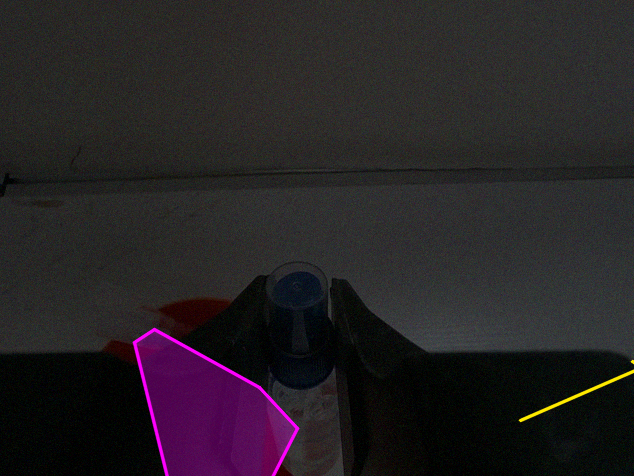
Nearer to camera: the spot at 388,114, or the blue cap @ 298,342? Going with the blue cap @ 298,342.
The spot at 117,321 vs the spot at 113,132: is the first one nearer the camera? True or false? True.
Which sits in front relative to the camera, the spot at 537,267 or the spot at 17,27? Going with the spot at 17,27.
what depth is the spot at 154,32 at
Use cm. Roughly 29.5 centimeters from the viewpoint.
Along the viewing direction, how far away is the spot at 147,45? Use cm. I'd say 30.2 centimeters.
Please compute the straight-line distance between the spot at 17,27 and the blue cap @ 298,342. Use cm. It comes to 32.8 centimeters.
